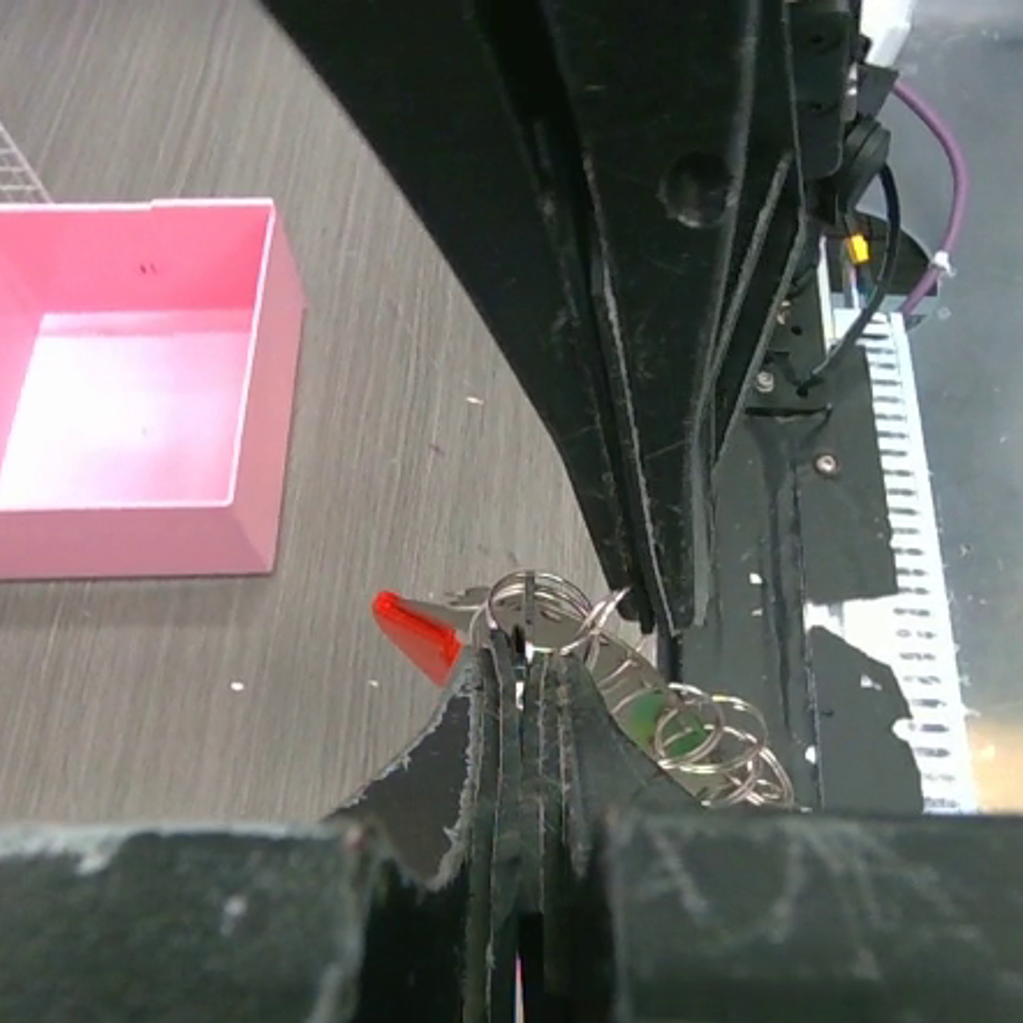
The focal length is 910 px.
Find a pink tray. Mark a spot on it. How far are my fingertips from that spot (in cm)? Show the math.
Where the fingertips would meet: pixel (525, 672), depth ≈ 14.9 cm
Pink tray: pixel (98, 415), depth ≈ 46.8 cm
Forward = object depth − fingertip depth = 46.8 − 14.9 = 31.9 cm
Right of the fingertips ≈ -22.9 cm
Down from the fingertips ≈ -9.3 cm
Straight-line distance = √(forward² + right² + down²) = √(31.9² + (-22.9)² + (-9.3)²) = 40.4 cm
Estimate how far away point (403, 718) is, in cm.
40.6
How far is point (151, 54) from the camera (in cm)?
59.0
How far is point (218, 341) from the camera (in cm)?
48.9
